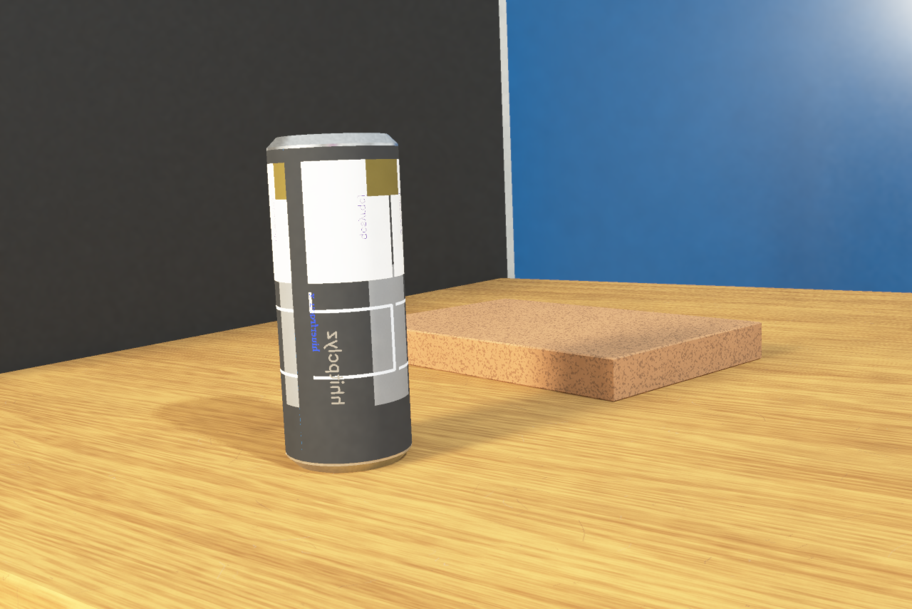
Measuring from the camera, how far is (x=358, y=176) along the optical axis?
0.37m

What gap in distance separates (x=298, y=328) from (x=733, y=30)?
1.55 meters

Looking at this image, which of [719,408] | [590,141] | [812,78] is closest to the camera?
[719,408]

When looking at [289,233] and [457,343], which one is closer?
[289,233]

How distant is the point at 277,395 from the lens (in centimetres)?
53.3

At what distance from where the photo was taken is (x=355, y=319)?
0.38 meters

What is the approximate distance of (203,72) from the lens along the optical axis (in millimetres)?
750

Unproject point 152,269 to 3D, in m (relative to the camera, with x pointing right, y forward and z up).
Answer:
(-0.227, 0.721, 0.026)

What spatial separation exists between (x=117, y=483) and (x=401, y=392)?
0.12 m

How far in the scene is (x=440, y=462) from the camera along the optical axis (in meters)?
0.40

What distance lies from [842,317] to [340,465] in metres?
0.48

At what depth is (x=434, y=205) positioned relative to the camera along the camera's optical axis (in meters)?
0.99

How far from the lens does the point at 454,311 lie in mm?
675

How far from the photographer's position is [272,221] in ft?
1.26

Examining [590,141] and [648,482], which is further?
[590,141]

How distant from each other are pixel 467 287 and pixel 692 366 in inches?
19.74

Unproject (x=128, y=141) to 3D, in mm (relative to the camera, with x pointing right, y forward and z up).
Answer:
(-238, 700, 118)

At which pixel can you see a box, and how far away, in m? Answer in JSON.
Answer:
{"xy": [578, 346], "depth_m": 0.520}
